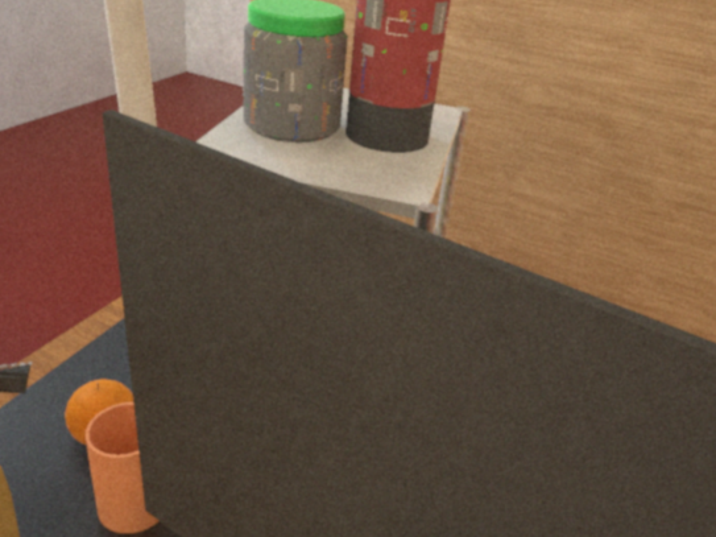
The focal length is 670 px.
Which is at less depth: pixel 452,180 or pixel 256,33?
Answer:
pixel 256,33
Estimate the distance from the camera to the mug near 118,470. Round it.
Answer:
about 66 centimetres
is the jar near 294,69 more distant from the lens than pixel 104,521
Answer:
nope
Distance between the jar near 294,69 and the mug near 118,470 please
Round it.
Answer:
about 42 centimetres
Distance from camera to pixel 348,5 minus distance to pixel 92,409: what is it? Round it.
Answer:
about 28 centimetres
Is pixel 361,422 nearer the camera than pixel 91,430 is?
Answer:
yep
